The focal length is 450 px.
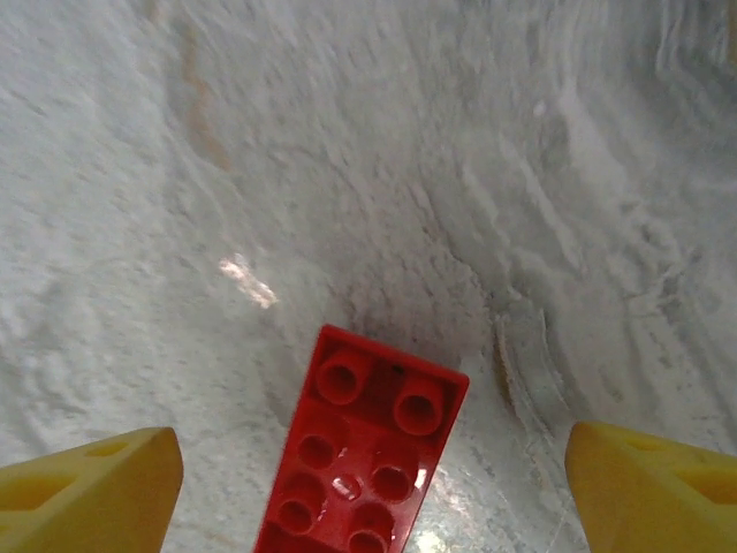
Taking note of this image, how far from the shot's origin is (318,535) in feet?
0.32

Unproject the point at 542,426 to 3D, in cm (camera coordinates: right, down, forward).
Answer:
(4.0, 3.5, 10.4)

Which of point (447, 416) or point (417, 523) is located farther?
point (417, 523)

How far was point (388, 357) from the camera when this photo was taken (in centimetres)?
9.1

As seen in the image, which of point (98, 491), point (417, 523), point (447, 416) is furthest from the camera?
point (417, 523)

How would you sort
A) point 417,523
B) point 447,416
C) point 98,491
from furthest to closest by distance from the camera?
point 417,523 > point 447,416 > point 98,491

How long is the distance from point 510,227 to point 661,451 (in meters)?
0.05

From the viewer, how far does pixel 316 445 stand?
0.10 metres

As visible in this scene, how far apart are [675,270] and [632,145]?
2.7 cm

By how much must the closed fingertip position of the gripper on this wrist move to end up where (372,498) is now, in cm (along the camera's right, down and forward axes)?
(-0.1, 1.1, 0.1)

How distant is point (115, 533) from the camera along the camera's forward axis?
0.237 feet

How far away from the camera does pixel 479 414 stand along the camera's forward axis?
106 mm

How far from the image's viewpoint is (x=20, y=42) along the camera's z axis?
11.6 centimetres

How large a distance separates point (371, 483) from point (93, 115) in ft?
0.37

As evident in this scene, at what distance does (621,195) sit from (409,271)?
47 millimetres

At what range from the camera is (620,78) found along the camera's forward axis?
0.295ft

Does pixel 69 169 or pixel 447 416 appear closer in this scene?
pixel 447 416

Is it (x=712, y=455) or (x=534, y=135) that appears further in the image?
(x=534, y=135)

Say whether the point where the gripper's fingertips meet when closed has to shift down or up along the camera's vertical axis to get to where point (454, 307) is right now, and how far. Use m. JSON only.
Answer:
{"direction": "up", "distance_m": 0.029}

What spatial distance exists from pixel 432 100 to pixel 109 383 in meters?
0.12

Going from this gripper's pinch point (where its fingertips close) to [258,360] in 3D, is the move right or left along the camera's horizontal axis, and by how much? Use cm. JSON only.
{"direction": "left", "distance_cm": 3.0}

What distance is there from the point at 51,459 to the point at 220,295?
50 mm

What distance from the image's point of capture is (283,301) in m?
0.11

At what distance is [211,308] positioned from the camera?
0.382ft

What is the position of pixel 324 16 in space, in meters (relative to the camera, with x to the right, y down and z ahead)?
(-0.010, -0.058, 0.100)

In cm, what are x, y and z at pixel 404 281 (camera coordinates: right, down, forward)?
(0.8, 0.1, 10.5)

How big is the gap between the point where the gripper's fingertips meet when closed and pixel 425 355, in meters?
0.03
